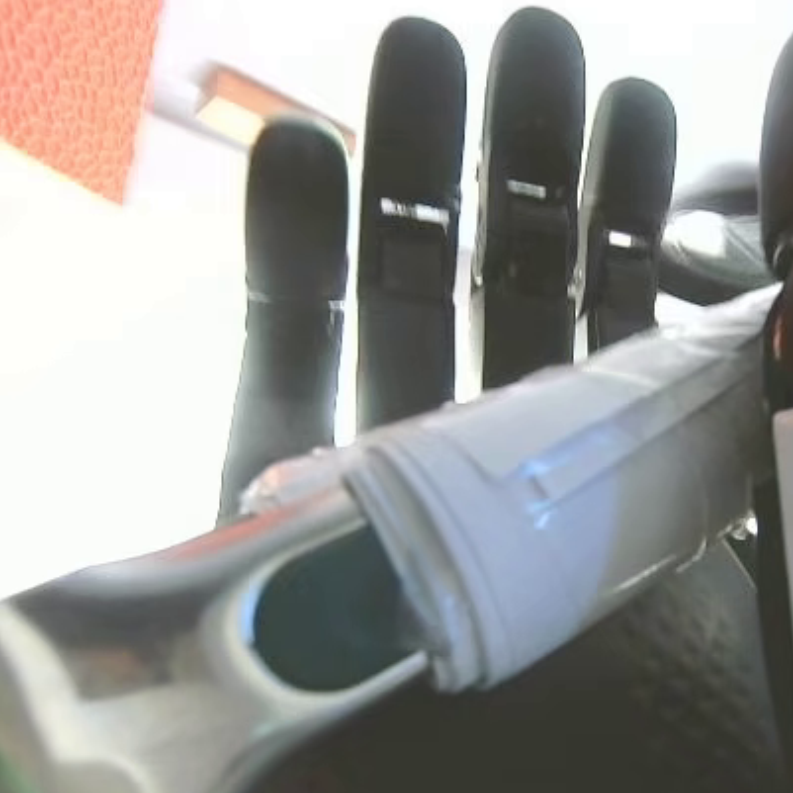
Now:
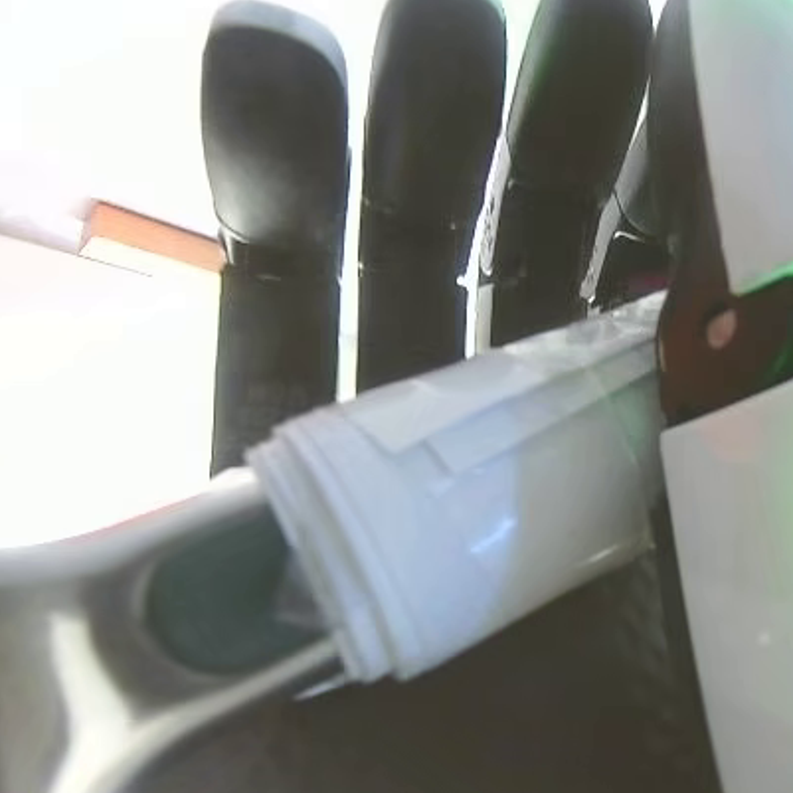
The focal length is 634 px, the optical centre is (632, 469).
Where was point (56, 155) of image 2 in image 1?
[198, 21]
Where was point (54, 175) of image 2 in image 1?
[189, 40]
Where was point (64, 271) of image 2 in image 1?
[167, 140]
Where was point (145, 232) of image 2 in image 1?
[256, 101]
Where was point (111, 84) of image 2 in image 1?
out of view
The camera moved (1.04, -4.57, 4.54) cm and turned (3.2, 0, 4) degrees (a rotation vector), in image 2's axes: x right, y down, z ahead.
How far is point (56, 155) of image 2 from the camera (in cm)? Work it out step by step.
In image 1: (198, 21)
Lens distortion: too large to triangulate
Estimated depth ~ 19.8 cm
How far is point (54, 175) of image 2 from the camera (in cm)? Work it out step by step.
In image 1: (189, 40)
Lens distortion: too large to triangulate
Estimated depth ~ 21.0 cm
